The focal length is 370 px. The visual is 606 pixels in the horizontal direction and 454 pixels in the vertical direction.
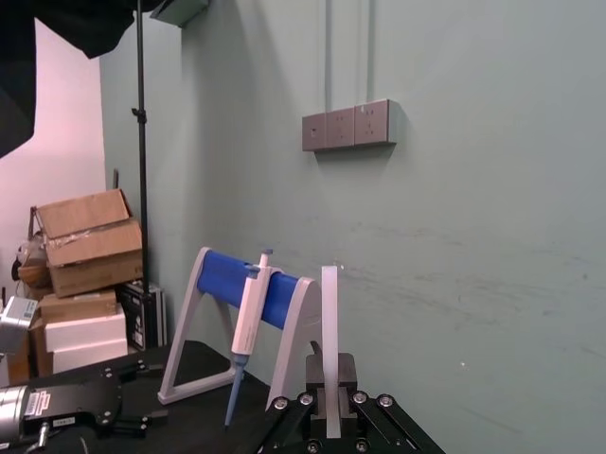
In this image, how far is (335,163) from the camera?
3.010ft

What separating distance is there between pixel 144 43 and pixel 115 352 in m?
1.452

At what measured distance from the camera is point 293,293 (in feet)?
1.603

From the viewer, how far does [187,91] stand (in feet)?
4.822

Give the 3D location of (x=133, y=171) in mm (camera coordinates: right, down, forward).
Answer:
(-949, -338, 2040)

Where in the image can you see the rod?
(329, 312)

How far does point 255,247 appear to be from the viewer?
3.906ft

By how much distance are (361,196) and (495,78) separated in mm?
353

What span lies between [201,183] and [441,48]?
0.997 metres

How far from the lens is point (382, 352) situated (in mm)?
848

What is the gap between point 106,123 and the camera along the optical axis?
2.341 meters

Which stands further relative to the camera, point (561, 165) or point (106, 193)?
point (106, 193)

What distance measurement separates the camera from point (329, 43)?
906 millimetres

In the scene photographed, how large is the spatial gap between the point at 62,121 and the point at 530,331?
265.7 cm

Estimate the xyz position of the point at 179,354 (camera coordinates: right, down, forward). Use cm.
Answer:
(-22.7, 21.7, 66.3)

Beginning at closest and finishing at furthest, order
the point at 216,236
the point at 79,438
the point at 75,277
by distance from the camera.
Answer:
the point at 79,438 → the point at 216,236 → the point at 75,277

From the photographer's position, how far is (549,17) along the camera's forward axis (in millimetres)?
576

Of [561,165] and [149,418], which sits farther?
[561,165]
